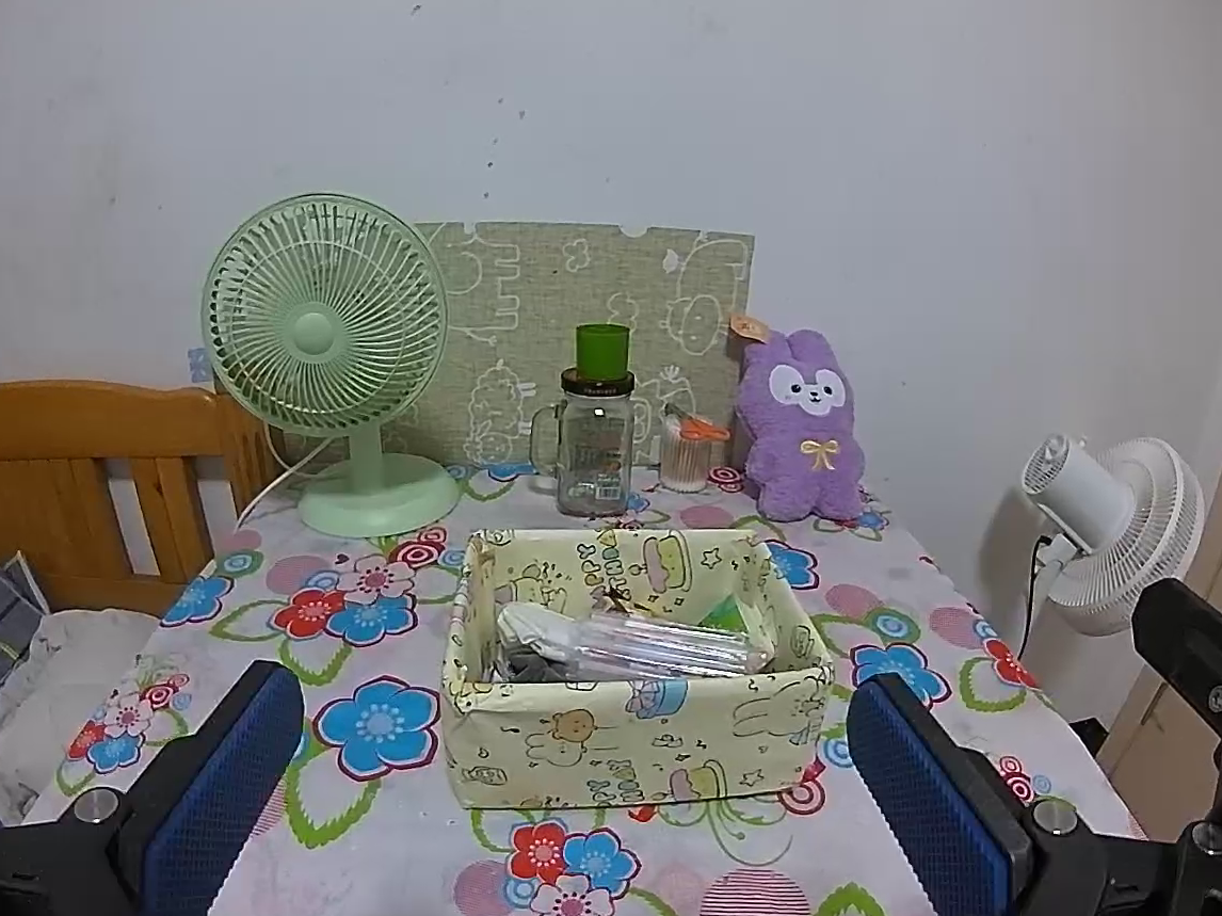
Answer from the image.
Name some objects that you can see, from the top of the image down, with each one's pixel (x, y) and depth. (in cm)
1. green desk fan: [324, 316], 48.4 cm
2. purple plush toy: [794, 400], 66.9 cm
3. glass mason jar mug: [591, 467], 65.1 cm
4. white fan: [1128, 516], 62.7 cm
5. clear plastic package: [601, 645], 35.2 cm

